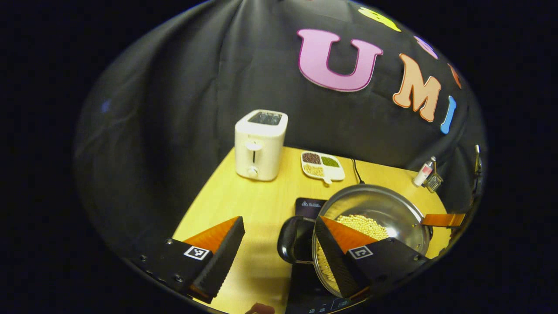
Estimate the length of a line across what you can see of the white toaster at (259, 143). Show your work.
Actual span ~ 11.2 cm
Endpoints: (234, 139), (282, 148)
Span in the image = sqrt((282 - 234)**2 + (148 - 139)**2) = 49 px
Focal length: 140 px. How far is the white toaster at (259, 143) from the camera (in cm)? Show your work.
Distance from the camera = focal length * actual span / span in the image = 140 * 11.2 / 49 = 32.0 cm
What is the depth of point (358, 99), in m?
0.411
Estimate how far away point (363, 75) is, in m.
0.338
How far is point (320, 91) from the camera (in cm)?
42.4
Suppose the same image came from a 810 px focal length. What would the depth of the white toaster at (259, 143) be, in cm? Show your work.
Distance from the camera = focal length * actual span / span in the image = 810 * 11.2 / 49 = 185.1 cm
